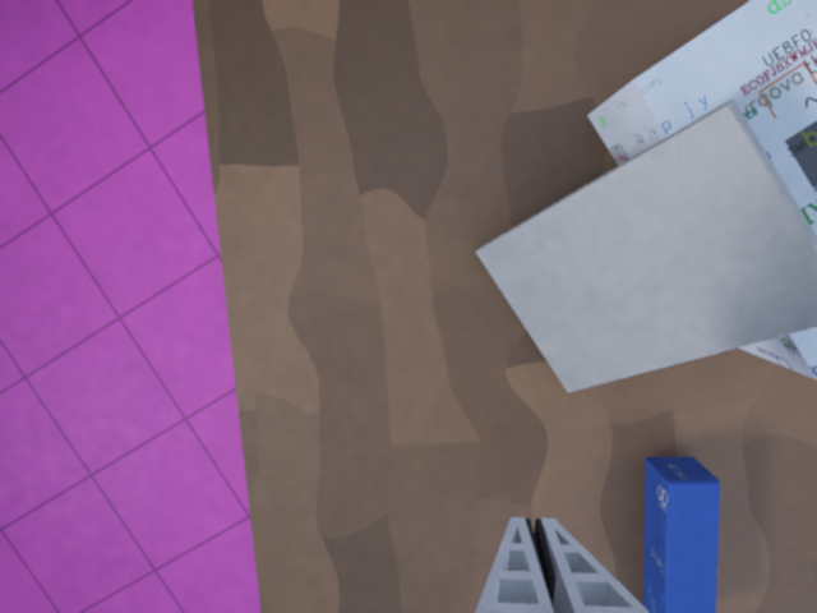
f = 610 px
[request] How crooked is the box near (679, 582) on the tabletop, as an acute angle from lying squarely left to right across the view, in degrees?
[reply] About 88 deg
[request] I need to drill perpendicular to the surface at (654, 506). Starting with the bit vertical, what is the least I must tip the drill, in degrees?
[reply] About 90 deg
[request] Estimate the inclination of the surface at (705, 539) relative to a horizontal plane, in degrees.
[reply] About 0 deg
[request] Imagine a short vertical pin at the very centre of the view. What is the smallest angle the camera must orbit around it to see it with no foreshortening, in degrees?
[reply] About 82 deg
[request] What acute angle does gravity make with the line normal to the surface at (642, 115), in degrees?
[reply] About 90 deg
